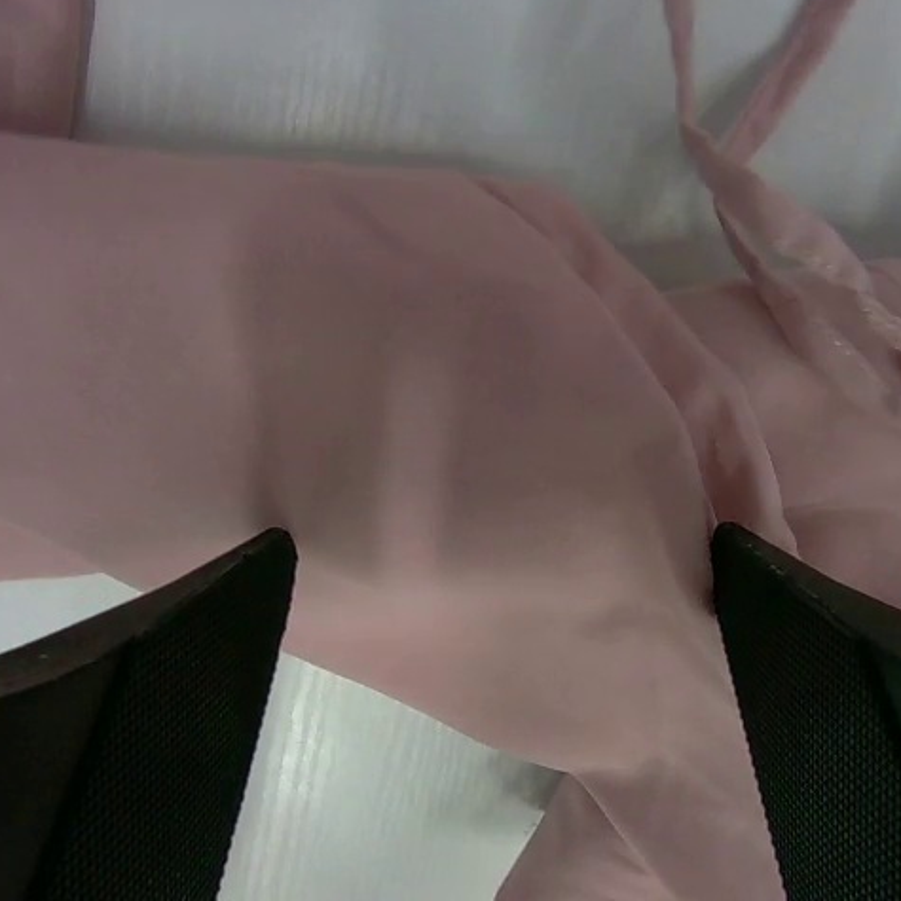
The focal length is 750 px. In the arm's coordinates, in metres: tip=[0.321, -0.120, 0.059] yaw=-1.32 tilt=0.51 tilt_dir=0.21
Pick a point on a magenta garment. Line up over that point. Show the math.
Magenta garment: pixel (158, 355)
Spot straight below the gripper: (495, 541)
Gap right in the image ≈ -0.067 m
Gap up in the image ≈ 0.036 m
Image right, in the arm's axes = (cos(yaw), sin(yaw)) = (cos(-1.32), sin(-1.32)) = (0.248, -0.969)
Image up, in the arm's axes = (-sin(yaw), cos(yaw)) = (0.969, 0.248)
Move = gap right × image right + gap up × image up = -0.067 × (0.248, -0.969) + 0.036 × (0.969, 0.248) = (0.018, 0.074) m
New position = tip + move = (0.321, -0.120) + (0.018, 0.074) = (0.339, -0.046) m
Length of the move = √(0.018² + 0.074²) = 0.076 m
Lined up to begin with (within 0.02 m)? 0.076 ≥ 0.02, so no
